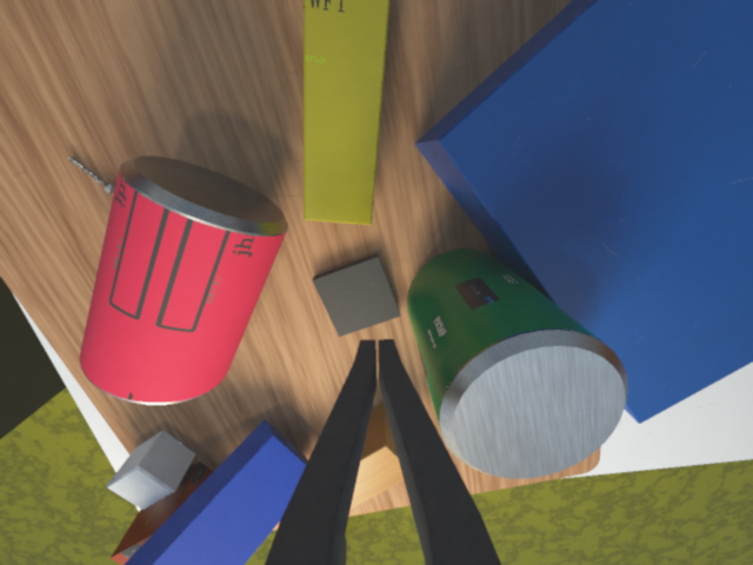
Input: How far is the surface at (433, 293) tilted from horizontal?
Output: 90 deg
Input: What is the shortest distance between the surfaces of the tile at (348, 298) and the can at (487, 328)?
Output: 5 millimeters
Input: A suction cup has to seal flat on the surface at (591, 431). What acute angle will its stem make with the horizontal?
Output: 90 deg
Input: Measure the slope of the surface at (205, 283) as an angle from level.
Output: 29 deg
